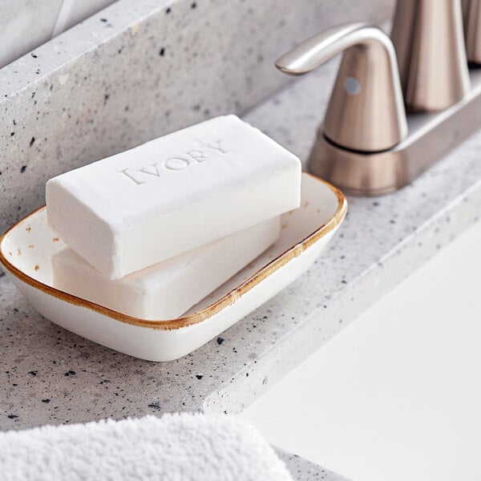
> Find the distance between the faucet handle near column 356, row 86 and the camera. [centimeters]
69.7 centimeters.
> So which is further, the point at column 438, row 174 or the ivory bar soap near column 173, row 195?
The point at column 438, row 174.
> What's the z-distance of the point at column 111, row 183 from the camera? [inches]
23.0 inches.
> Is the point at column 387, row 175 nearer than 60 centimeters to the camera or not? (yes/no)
No.
